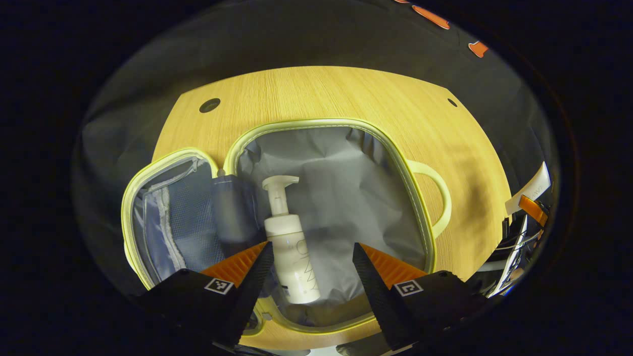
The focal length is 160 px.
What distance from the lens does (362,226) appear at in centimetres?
23.3

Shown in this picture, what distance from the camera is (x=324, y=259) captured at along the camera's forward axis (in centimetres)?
20.6

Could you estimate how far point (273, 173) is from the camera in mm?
251

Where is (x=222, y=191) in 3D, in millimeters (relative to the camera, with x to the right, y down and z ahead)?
(-106, 16, 161)

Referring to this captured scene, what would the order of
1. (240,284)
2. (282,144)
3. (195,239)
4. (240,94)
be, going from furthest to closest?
1. (240,94)
2. (282,144)
3. (195,239)
4. (240,284)

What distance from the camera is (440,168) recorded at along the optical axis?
1.016ft

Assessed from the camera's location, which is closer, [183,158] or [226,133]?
[183,158]

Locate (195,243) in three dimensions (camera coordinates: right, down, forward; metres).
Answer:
(-0.158, 0.096, 0.152)

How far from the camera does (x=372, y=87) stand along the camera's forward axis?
0.384m

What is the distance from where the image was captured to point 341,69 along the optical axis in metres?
0.399

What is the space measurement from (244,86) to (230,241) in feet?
1.350

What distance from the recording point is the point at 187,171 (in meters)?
0.187

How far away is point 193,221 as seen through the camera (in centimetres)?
16.3

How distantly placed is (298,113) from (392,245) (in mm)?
332

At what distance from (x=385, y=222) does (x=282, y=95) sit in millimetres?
370

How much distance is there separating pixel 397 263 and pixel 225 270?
12.6 centimetres

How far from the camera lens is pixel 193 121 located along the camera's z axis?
0.279m

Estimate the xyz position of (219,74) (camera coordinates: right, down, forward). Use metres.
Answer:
(-0.273, -0.339, 0.305)

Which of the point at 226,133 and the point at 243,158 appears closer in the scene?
the point at 243,158

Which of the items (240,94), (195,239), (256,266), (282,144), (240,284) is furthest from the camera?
(240,94)

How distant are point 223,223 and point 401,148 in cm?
35.5

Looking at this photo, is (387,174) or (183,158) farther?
(387,174)

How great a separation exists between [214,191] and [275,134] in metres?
0.122
